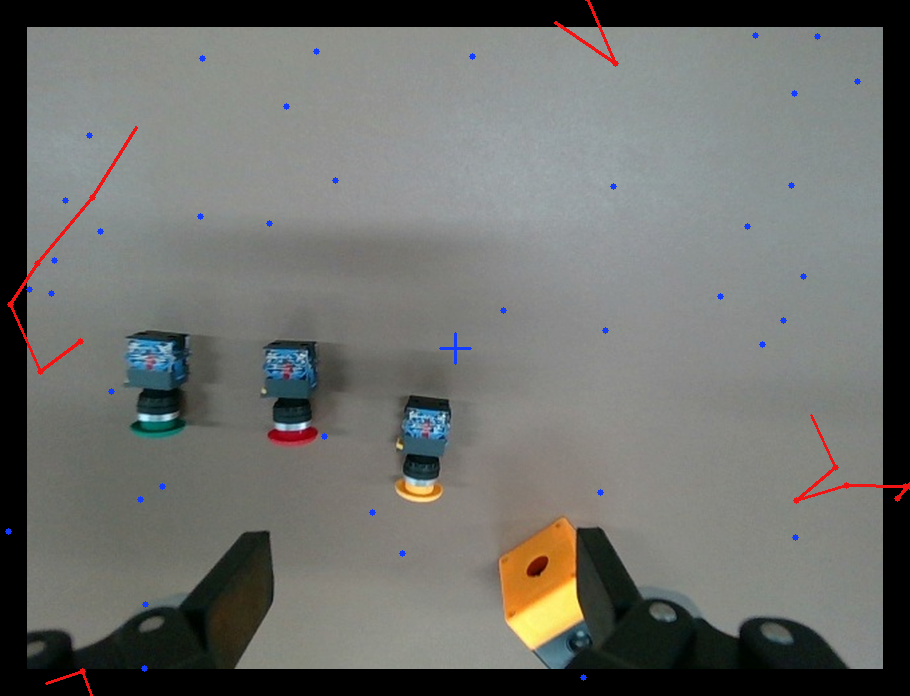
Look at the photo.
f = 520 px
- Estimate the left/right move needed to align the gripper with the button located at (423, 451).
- Just about 0.014 meters left.
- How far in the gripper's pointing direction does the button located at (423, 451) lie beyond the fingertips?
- Roughly 0.236 meters.
